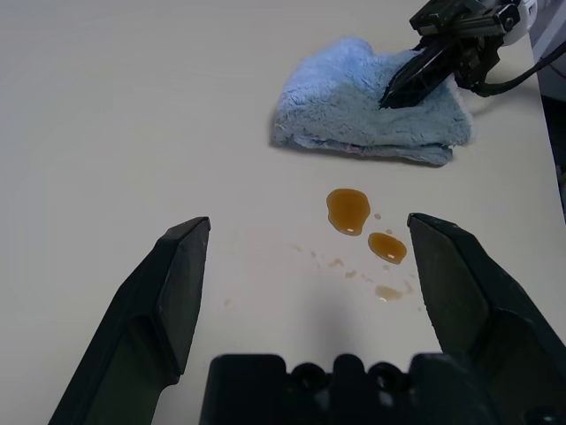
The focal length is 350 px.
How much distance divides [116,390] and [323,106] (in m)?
0.24

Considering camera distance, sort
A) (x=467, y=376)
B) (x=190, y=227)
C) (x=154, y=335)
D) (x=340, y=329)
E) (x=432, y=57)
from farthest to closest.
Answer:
(x=432, y=57), (x=340, y=329), (x=190, y=227), (x=154, y=335), (x=467, y=376)

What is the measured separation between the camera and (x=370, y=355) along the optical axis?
0.555 feet

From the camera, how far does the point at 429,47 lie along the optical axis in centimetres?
27.4

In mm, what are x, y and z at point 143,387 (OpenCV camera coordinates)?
(-32, 40, 79)

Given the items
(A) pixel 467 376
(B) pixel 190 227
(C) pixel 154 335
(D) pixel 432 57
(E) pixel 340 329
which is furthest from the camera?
(D) pixel 432 57

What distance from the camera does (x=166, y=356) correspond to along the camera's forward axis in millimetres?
85

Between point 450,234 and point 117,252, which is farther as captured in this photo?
point 117,252

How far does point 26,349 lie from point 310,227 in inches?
6.21

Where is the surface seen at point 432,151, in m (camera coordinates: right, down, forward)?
(0.118, -0.049, 0.276)

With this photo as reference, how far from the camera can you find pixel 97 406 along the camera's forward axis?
6.2 cm

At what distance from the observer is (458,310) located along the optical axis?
0.09 meters

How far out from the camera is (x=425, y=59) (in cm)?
26.5

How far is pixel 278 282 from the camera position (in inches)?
7.53

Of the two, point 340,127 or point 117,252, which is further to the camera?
point 340,127

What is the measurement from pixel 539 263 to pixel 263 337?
0.616 feet

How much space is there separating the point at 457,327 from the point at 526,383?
20 mm

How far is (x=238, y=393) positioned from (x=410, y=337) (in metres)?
0.15

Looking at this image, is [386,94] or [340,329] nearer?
[340,329]

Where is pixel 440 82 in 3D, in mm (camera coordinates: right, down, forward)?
(124, -103, 275)

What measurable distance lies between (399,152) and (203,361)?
0.684 feet

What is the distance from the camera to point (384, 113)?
27.2cm

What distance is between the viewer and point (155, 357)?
0.08m
